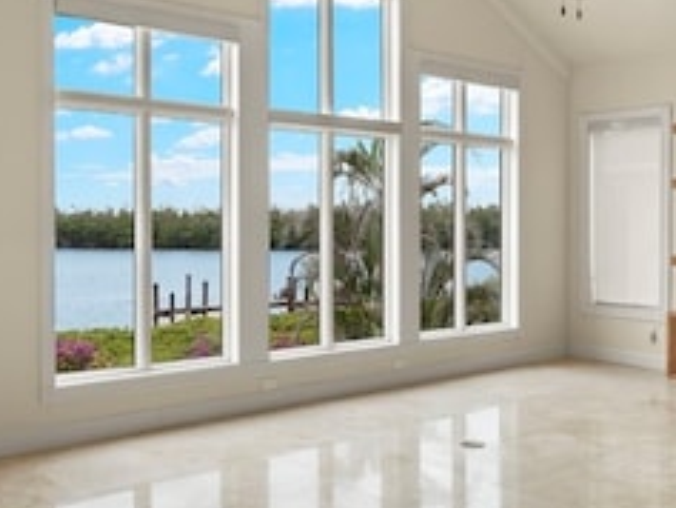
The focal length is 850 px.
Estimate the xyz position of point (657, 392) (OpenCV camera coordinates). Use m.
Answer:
(2.76, 1.20, 7.82)

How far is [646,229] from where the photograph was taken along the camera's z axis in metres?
9.11

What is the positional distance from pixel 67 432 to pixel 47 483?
83 centimetres

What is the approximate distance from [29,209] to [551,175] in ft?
19.8

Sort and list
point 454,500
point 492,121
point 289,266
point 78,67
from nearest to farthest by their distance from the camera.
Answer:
1. point 454,500
2. point 78,67
3. point 289,266
4. point 492,121

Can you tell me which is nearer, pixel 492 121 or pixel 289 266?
pixel 289 266

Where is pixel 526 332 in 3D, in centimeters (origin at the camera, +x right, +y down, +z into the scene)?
(193, 81, 921)

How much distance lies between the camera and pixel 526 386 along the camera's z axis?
791cm

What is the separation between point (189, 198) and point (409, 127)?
2438 millimetres

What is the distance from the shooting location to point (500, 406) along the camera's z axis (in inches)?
277

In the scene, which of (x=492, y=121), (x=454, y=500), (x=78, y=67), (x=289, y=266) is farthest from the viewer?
(x=492, y=121)

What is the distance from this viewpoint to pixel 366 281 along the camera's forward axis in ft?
25.4

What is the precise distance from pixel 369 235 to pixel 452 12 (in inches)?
92.9

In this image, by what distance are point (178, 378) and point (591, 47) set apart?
5723 mm

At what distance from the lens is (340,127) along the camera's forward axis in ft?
23.9

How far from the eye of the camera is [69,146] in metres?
5.61

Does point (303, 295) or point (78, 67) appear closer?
point (78, 67)

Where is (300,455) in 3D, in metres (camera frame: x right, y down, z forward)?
(-0.26, 1.28, 5.45)

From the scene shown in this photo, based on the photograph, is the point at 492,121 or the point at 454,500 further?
the point at 492,121

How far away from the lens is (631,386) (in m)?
8.05

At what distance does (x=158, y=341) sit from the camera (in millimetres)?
6165

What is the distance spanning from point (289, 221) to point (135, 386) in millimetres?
1952

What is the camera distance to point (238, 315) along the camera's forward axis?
653 cm
